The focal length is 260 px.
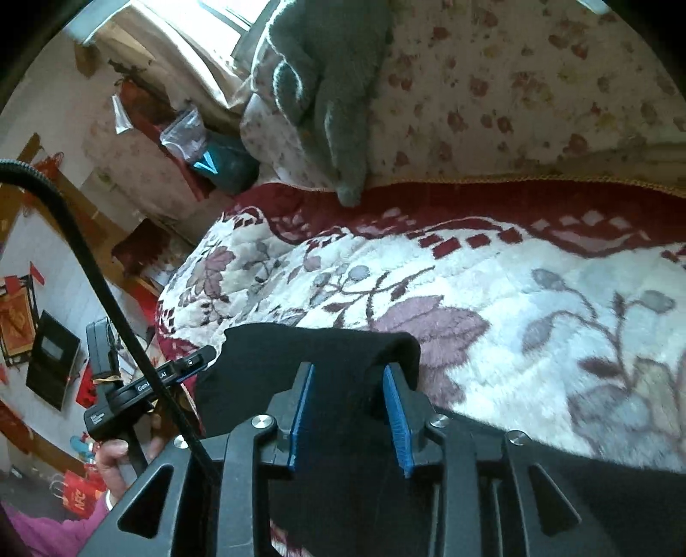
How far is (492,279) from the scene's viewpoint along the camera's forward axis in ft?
0.601

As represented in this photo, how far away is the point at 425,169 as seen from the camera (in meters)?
0.339

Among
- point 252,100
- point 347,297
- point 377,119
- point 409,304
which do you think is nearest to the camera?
point 409,304

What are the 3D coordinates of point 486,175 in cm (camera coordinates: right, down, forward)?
(18.1, -16.6, 27.5)

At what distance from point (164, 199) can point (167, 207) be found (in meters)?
0.058

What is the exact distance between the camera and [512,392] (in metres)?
0.124

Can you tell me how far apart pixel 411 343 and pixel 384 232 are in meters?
0.213

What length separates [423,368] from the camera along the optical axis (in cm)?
17.0

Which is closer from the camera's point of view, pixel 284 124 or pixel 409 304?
pixel 409 304

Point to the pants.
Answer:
(320, 346)

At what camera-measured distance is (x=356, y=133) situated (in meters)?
0.369

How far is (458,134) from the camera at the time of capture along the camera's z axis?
26.8cm

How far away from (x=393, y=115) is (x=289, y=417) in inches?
16.45

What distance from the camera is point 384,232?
0.333 meters

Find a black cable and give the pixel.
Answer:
(107, 291)

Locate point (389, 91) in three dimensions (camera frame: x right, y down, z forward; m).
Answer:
(0.068, -0.329, 0.305)

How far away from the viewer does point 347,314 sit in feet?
0.847

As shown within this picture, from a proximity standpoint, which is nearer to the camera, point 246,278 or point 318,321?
point 318,321

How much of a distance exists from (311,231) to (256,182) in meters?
0.535
